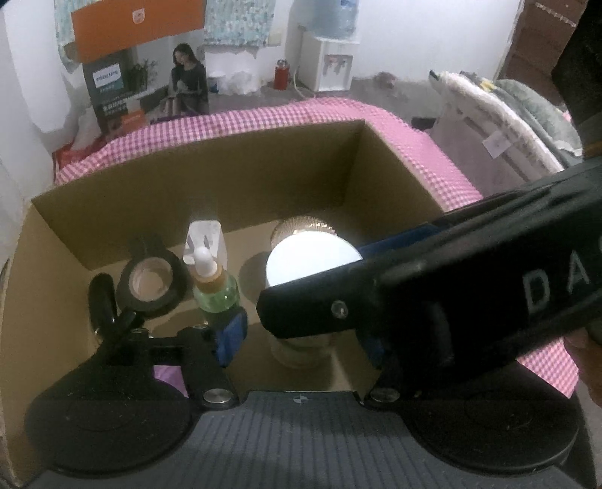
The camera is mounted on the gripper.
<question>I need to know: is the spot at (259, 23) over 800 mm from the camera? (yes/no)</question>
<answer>Yes</answer>
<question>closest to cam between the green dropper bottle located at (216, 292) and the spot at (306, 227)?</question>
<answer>The green dropper bottle located at (216, 292)</answer>
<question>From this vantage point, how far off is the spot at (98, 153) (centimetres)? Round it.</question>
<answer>About 31 cm</answer>
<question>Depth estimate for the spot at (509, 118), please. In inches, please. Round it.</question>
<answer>About 17 in</answer>
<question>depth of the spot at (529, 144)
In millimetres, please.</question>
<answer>About 415 mm</answer>
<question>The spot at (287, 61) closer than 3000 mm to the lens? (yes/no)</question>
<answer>Yes</answer>
